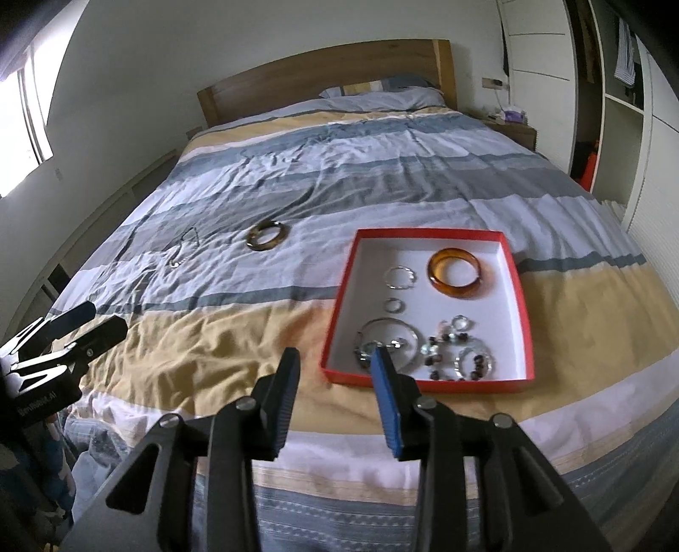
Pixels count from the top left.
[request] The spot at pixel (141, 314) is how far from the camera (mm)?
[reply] ~389 mm.
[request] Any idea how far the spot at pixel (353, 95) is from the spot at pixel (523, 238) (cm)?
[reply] ~152.0 cm.
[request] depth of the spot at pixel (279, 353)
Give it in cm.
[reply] ~28.2 cm.
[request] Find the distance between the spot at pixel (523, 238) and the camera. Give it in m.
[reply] ~0.318 m.
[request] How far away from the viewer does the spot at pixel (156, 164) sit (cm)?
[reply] ~158.5 cm.
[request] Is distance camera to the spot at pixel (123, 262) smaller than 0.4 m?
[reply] No.
